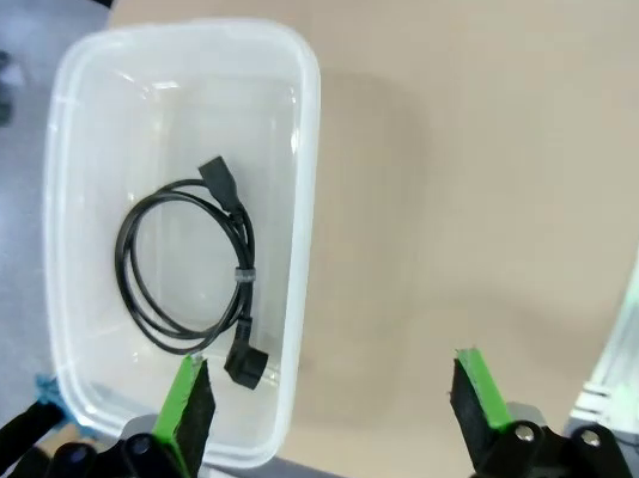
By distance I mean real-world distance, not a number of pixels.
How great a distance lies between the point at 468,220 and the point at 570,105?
15.3 centimetres

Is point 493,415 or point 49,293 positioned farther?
point 49,293

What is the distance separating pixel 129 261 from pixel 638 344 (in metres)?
0.672

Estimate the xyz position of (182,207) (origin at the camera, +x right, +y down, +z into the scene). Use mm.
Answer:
(-129, -30, 396)

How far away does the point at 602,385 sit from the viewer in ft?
1.726

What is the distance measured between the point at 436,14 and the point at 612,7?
0.645 feet

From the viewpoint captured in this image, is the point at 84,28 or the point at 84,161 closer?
the point at 84,161

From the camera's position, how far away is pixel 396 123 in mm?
375

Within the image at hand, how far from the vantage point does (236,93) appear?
0.373 metres

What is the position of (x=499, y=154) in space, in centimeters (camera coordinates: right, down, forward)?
(16.3, -7.8, 36.7)

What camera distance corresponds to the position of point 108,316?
383mm

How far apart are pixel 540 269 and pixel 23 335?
1929mm

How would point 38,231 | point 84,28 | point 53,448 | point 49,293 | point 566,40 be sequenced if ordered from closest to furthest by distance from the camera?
point 49,293, point 566,40, point 53,448, point 84,28, point 38,231

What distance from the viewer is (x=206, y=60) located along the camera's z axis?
32.3cm

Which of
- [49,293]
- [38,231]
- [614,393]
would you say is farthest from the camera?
[38,231]

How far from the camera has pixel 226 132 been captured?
0.382 metres

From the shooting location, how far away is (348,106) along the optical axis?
378 mm

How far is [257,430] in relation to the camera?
0.360 meters

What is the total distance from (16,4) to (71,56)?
175.0 cm

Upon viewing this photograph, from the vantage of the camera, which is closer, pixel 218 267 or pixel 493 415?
pixel 493 415

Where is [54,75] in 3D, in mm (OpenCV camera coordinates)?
(-1010, -625, 1355)

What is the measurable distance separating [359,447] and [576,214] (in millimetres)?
323

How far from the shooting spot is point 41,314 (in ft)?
4.945
